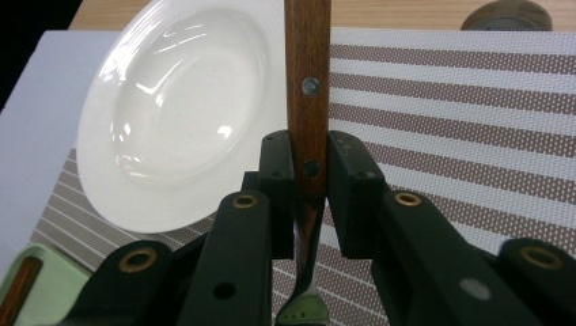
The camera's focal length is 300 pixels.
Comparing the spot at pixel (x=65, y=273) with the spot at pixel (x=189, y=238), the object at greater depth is the spot at pixel (x=65, y=273).
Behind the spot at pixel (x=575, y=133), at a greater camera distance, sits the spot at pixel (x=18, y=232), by 16 cm.
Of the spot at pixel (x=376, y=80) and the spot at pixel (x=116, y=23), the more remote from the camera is the spot at pixel (x=116, y=23).
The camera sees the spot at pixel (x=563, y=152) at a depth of 14 cm.
